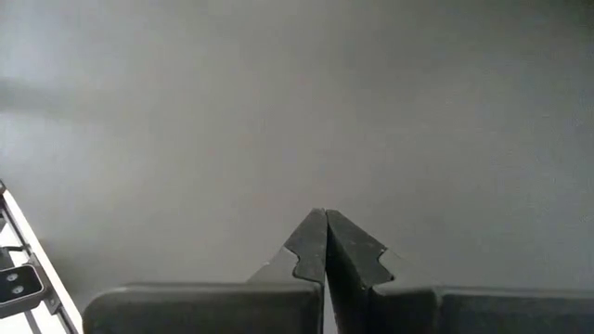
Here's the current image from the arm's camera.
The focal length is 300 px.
Looking at this photo, what's the depth of the surface at <334, 73>? 22.7cm.
What is the depth value of the surface at <97, 222>? 32.6cm.
Give an estimate of the distance between the surface at <282, 164> and the surface at <97, 222>. 23.2cm.
camera to the surface at <81, 297> distance pls 33.0cm.
